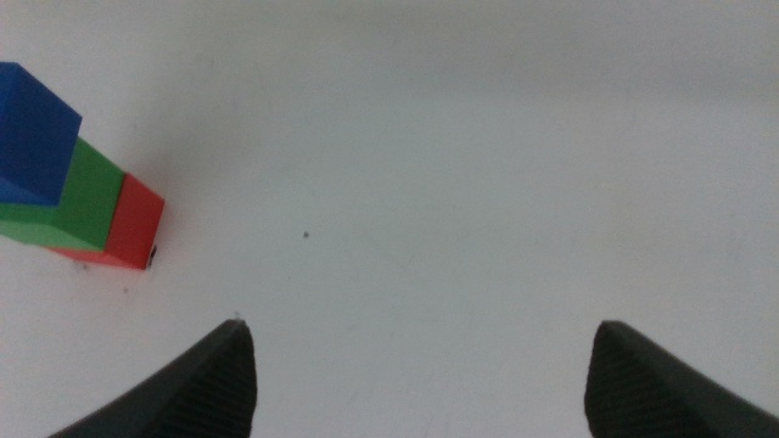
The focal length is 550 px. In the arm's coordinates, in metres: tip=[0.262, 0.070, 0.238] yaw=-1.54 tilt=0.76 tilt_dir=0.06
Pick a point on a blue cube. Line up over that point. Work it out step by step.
Blue cube: at (39, 121)
Where the gripper would land: (410, 428)
Error right in the image: about -0.173 m
Error up in the image: about 0.127 m
Image right, in the arm's axes = (cos(yaw), sin(yaw)) = (cos(-1.54), sin(-1.54)) = (0.031, -1.000)
Image up, in the arm's axes = (-sin(yaw), cos(yaw)) = (1.000, 0.031)
Move = error right * image right + error up * image up = -0.173 * (0.031, -1.000) + 0.127 * (1.000, 0.031) = (0.122, 0.177) m
New position = tip + move = (0.262, 0.070) + (0.122, 0.177) = (0.384, 0.247) m
Distance to move = sqrt(0.122^2 + 0.177^2) = 0.215 m
Already lined up (within 0.02 m)? 0.215 >= 0.02, so no
